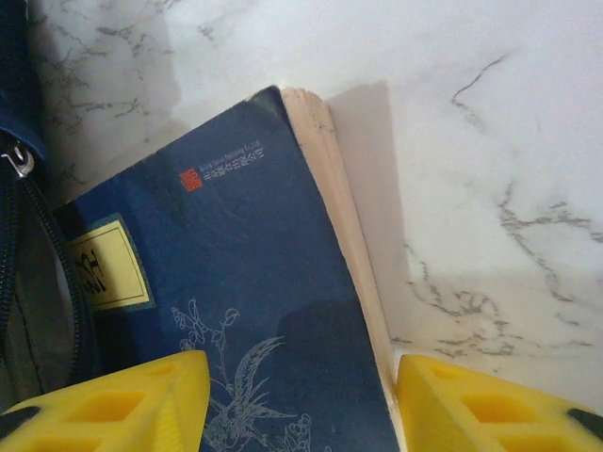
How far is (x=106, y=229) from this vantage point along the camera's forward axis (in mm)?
131

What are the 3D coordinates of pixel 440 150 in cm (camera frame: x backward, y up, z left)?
(-8.9, 1.9, -3.4)

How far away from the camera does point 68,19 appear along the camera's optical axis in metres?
0.153

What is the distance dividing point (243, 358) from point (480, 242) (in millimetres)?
74

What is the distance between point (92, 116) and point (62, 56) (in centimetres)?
3.2

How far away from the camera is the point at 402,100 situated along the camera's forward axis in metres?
0.092

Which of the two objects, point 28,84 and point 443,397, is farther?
point 28,84

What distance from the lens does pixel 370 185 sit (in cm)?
9.8

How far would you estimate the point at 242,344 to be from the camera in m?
0.111

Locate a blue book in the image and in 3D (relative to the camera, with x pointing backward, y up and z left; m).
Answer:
(255, 283), at (-0.103, -0.015, 0.013)

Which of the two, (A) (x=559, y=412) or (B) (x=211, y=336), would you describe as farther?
(B) (x=211, y=336)

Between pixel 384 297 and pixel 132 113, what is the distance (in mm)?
114

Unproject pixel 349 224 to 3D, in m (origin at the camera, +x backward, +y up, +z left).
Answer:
(-0.092, 0.001, -0.012)

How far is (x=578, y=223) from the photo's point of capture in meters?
0.077

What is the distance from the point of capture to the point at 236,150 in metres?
0.095

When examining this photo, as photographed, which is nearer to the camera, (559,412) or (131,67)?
(559,412)

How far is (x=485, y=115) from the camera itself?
8.4cm
